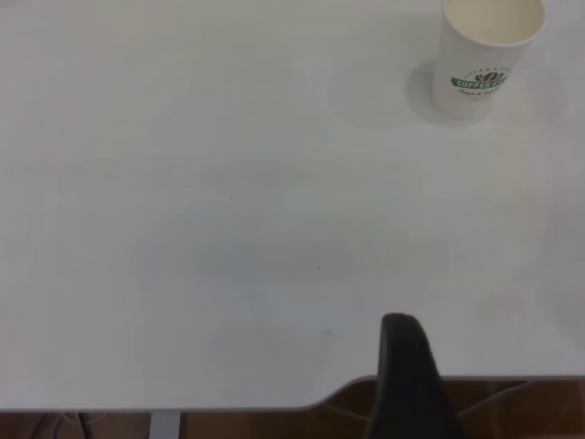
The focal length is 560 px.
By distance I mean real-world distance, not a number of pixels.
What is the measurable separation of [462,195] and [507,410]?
3.053 ft

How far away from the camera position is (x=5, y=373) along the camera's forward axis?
1.541ft

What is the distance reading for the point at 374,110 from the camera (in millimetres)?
587

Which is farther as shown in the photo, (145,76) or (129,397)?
(145,76)

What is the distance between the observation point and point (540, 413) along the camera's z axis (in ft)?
4.225

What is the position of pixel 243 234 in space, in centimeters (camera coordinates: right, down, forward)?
(-5.2, 0.8, 52.5)

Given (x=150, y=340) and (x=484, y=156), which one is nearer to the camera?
(x=150, y=340)

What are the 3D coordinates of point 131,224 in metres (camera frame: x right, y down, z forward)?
(-0.158, -0.002, 0.529)

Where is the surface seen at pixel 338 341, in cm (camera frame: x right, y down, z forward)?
(3.4, 9.9, 48.1)

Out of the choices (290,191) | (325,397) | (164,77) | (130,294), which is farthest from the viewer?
(164,77)

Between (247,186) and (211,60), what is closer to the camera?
(247,186)

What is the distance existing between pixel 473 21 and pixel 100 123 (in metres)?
0.379

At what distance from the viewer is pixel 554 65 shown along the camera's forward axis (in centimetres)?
61.3

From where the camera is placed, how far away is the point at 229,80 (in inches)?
23.75

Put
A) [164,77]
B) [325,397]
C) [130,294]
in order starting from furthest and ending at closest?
[164,77]
[130,294]
[325,397]

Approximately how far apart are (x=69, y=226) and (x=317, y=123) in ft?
0.861

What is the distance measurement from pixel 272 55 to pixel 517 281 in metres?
0.346

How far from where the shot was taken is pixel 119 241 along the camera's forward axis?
521 mm

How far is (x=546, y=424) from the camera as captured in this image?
1278 mm

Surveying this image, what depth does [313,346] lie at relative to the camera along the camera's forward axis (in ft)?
1.574

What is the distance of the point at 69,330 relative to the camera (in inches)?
19.10

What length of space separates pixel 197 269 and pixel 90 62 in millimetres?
275

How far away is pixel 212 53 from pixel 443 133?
26.5cm
